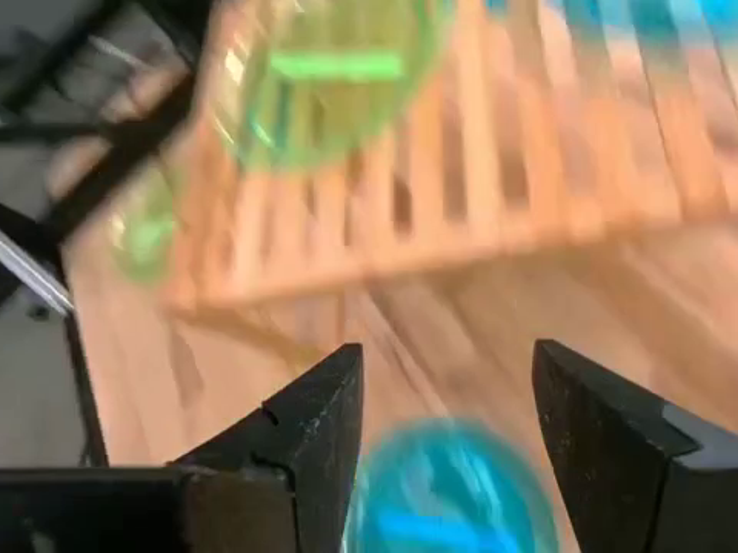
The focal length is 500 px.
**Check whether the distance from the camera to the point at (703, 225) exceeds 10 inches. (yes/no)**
no

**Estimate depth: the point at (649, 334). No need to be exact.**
12 inches

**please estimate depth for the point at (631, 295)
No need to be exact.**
13 inches

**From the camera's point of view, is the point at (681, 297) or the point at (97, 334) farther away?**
the point at (97, 334)

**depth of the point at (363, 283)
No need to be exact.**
10 inches

